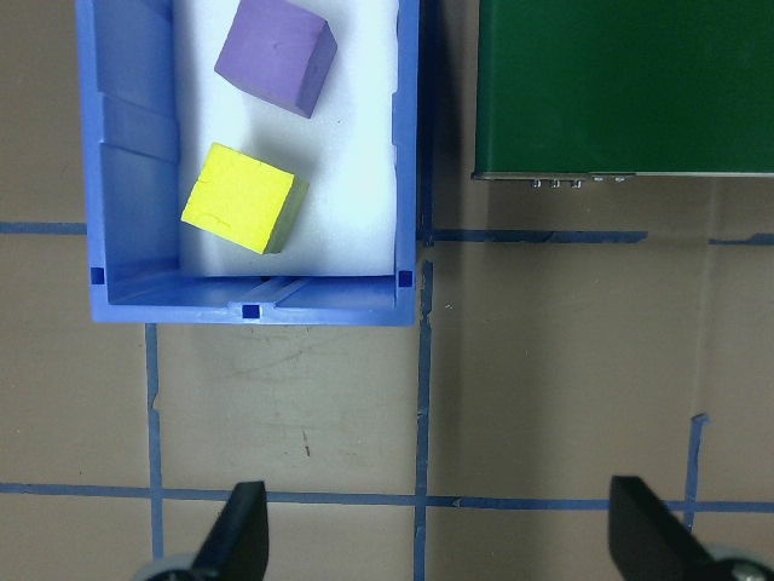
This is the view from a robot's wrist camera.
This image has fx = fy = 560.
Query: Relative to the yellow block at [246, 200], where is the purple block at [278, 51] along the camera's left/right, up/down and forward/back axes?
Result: 25 mm right, 94 mm up, 14 mm back
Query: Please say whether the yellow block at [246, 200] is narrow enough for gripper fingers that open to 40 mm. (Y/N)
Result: N
